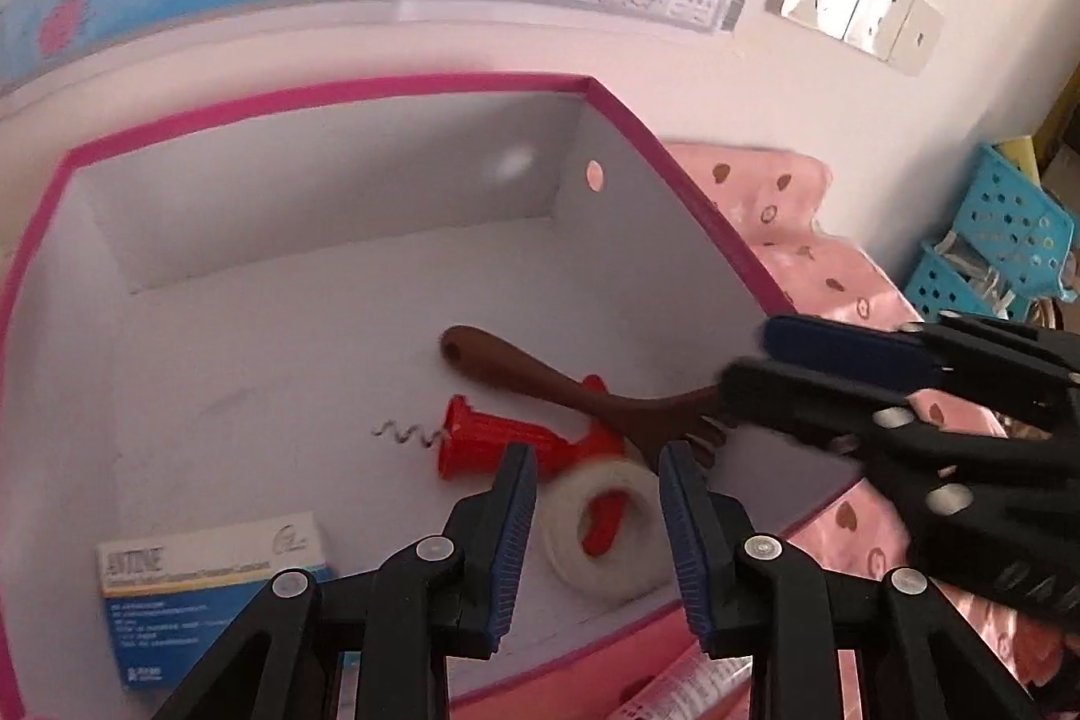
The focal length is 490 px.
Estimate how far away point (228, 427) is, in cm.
17.7
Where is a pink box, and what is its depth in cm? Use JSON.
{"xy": [676, 182], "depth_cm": 21.3}
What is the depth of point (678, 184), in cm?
21.2
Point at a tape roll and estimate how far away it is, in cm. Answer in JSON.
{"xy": [597, 527], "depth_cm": 20.2}
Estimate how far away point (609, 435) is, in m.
0.221
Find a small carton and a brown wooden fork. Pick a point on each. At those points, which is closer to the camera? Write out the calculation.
Small carton: pixel (212, 590), depth ≈ 11.6 cm
Brown wooden fork: pixel (562, 391), depth ≈ 22.1 cm
Depths: 11.6 < 22.1
Answer: small carton
